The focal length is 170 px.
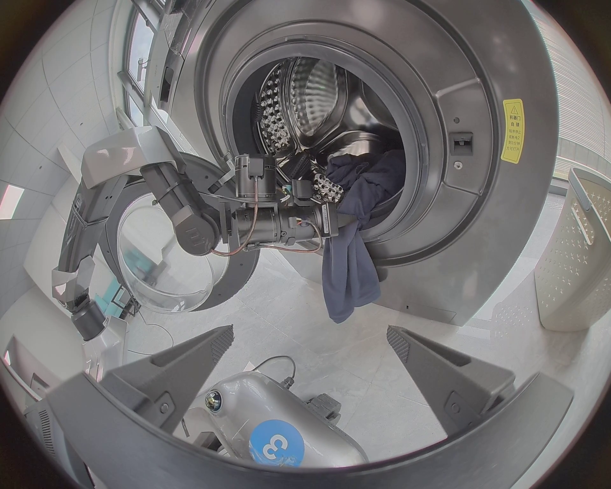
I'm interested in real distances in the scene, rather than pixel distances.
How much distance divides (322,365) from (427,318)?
13.34 inches

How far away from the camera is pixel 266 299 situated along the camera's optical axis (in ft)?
2.389

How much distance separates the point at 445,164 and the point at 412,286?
25.7 cm

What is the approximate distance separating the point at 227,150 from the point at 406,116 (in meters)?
0.317

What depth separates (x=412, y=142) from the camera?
123 mm

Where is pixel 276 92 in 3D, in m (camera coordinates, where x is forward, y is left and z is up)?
(0.369, 0.088, 0.439)

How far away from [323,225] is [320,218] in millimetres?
11

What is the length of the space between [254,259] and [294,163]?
0.323 meters

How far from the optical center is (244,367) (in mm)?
530

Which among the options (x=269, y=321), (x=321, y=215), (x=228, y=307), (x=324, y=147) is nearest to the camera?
(x=321, y=215)

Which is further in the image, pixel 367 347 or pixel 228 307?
pixel 228 307

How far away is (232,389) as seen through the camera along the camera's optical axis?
27.4 centimetres

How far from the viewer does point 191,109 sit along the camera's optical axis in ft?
0.713

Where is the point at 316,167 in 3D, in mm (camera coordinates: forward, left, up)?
(558, -36, 272)

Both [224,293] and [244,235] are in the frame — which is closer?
[244,235]

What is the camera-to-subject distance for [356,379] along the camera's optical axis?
1.196ft

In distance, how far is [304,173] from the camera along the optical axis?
0.528 meters

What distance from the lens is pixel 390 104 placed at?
10.6cm

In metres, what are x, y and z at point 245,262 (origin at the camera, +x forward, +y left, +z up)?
(0.427, 0.163, -0.050)

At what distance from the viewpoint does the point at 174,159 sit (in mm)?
153

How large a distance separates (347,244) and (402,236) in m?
0.092

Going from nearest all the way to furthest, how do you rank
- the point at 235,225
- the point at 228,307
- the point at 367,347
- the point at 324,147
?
the point at 235,225, the point at 367,347, the point at 324,147, the point at 228,307

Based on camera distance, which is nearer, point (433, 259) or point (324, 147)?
point (433, 259)
